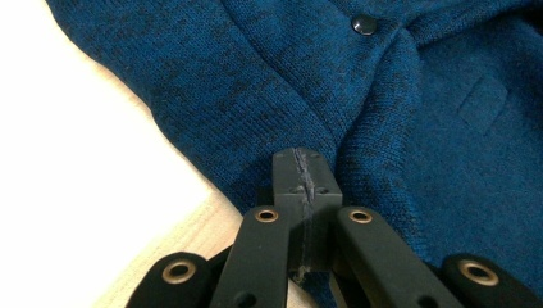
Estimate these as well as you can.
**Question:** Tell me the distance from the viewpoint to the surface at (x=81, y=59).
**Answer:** ~12.3 cm

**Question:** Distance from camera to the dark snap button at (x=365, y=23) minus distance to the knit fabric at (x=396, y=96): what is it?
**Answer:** ~2.2 cm

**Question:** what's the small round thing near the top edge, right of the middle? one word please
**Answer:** button

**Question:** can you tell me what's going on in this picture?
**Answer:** a dark blue knit garment is spread loosely over a pale wooden surface, with a button showing near the top. a black gripper with brass-coloured rivets reaches in from the bottom, right over the fabric. the left side is washed out by bright light.

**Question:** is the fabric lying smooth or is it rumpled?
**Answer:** it's rumpled, with some soft folds in it.

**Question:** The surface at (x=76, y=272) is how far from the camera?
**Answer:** ~9.8 cm

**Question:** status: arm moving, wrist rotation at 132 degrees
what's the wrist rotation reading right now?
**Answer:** 132 degrees

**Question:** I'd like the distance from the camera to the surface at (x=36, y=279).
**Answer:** ~9.6 cm

